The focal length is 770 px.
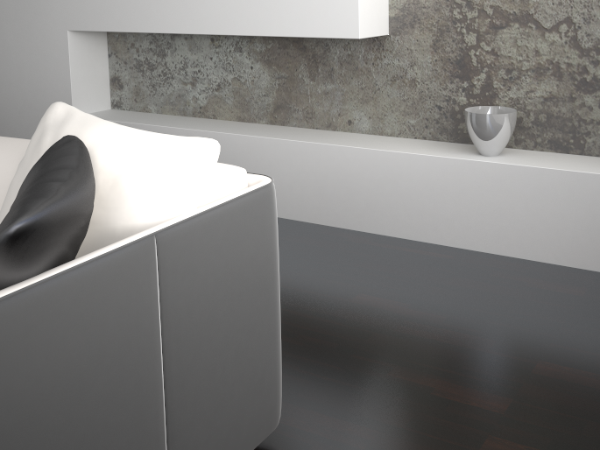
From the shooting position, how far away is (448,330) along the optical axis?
2.56 meters

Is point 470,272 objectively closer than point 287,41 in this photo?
Yes

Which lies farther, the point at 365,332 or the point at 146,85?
the point at 146,85

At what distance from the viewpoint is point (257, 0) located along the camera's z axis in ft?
11.5

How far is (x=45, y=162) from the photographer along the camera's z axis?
152 centimetres

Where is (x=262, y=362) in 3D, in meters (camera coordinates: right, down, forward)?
(-0.08, 0.31, 1.86)

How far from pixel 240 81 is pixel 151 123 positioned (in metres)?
0.52

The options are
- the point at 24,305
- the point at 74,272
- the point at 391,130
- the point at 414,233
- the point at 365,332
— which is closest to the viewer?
the point at 24,305

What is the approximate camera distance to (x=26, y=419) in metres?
1.28

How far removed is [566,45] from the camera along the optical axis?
3.06 meters

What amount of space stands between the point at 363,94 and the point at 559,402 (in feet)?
6.27

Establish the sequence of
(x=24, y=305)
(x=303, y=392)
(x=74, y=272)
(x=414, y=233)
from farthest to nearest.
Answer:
(x=414, y=233), (x=303, y=392), (x=74, y=272), (x=24, y=305)

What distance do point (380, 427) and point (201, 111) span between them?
101 inches

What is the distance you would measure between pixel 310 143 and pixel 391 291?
958mm

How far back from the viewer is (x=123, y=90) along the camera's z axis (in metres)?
4.52

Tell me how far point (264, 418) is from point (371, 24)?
1990mm

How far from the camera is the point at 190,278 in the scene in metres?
1.58

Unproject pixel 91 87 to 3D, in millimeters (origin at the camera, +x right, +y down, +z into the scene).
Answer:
(-1204, -788, 4465)

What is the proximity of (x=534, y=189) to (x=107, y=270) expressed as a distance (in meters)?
2.08

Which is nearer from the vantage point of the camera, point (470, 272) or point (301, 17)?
point (470, 272)

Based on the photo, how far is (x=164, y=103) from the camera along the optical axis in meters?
4.37

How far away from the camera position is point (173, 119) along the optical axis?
4226 millimetres

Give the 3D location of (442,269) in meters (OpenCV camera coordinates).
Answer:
(0.56, 0.17, 3.06)
